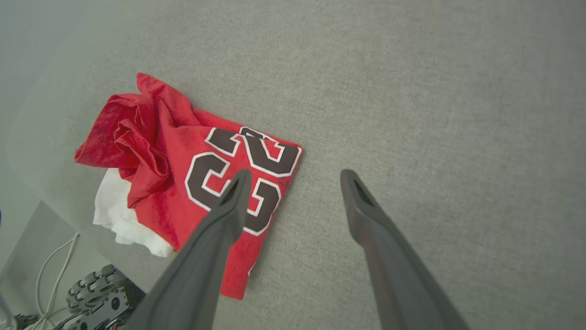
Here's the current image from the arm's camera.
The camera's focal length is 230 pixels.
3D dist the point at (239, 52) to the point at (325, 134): 16.1 centimetres
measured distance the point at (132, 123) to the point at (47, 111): 32.1 centimetres
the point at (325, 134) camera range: 20.9 centimetres
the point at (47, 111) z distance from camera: 37.4 centimetres
